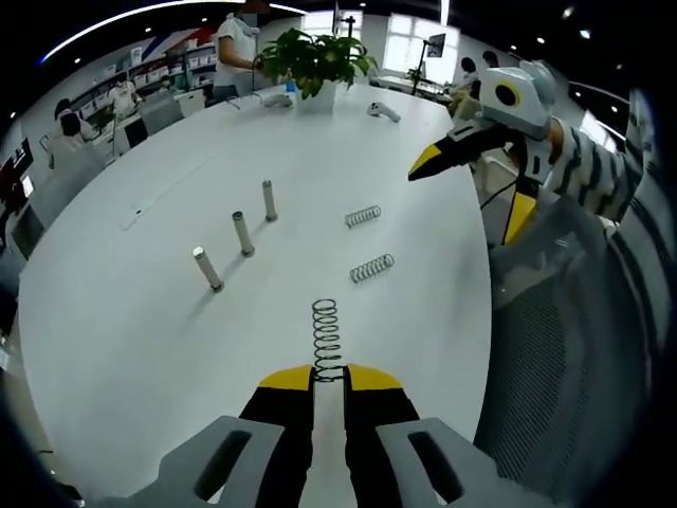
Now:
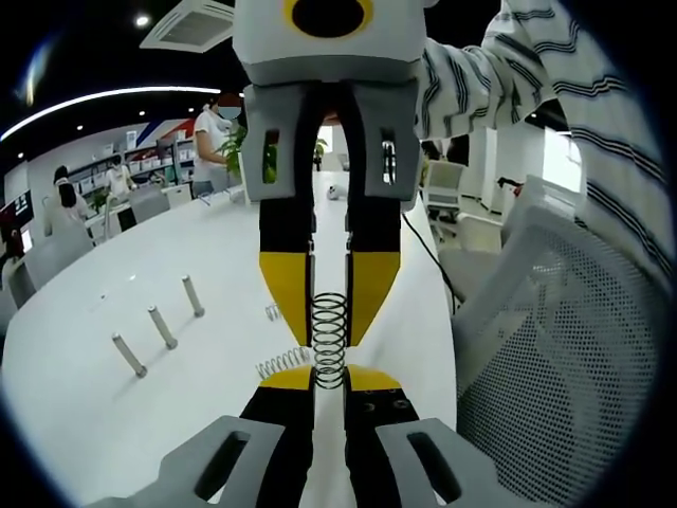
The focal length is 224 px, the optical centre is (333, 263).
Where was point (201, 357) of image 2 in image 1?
[286, 263]
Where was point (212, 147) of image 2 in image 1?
[235, 52]
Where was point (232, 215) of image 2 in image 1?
[266, 119]
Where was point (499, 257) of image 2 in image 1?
[532, 222]
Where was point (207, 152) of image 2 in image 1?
[231, 58]
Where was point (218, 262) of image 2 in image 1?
[273, 168]
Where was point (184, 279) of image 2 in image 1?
[265, 186]
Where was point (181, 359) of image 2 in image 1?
[263, 267]
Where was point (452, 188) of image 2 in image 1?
hidden
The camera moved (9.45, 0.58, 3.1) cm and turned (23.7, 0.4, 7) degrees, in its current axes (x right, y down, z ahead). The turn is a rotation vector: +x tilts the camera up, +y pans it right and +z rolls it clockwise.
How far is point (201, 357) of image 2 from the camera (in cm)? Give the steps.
In image 1: (286, 263)
Lens distortion: too large to triangulate
Depth ≈ 19.7 cm
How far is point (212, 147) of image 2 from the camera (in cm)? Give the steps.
In image 1: (235, 52)
Lens distortion: too large to triangulate
Depth ≈ 113.8 cm
